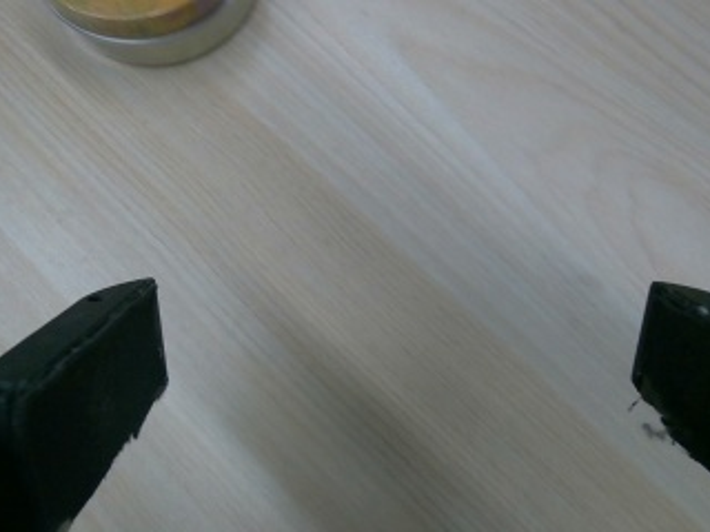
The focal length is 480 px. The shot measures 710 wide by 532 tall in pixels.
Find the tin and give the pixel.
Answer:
[154,21]

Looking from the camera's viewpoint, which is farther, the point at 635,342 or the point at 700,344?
the point at 635,342

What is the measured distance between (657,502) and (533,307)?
63 mm

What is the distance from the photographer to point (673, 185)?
6.00 inches

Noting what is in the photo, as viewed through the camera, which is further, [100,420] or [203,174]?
[203,174]

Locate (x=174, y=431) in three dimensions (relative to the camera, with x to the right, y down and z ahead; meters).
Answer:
(-0.052, 0.047, 0.137)

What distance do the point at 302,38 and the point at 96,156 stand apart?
78 millimetres

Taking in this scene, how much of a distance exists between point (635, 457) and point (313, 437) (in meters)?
0.091

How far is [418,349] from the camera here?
0.142 meters

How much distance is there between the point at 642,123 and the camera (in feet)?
0.515

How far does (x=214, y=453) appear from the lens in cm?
13.6

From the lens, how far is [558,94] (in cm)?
15.9

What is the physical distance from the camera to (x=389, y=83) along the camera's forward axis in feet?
0.523

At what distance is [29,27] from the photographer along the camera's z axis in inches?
6.48

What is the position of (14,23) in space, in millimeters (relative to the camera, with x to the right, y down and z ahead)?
(-118, -84, 165)

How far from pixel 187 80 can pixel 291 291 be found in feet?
0.262

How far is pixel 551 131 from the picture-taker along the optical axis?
156 millimetres

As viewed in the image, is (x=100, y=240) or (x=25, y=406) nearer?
(x=25, y=406)
